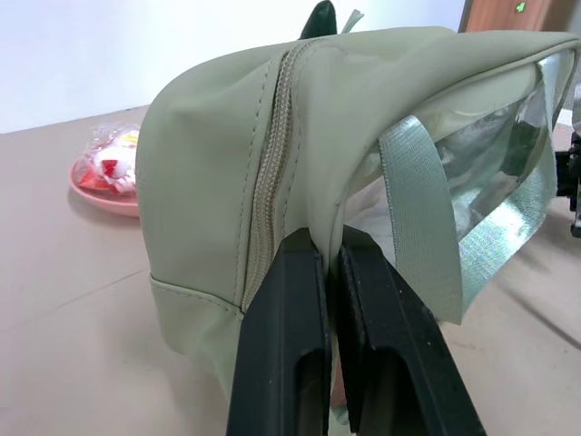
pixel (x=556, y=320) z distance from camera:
9.5 inches
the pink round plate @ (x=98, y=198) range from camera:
13.3 inches
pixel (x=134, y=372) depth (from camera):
8.0 inches
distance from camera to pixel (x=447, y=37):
4.1 inches
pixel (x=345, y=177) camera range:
3.2 inches
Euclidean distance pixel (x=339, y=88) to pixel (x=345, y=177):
1.1 inches
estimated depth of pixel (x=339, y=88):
3.7 inches
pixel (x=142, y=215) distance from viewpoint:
5.2 inches
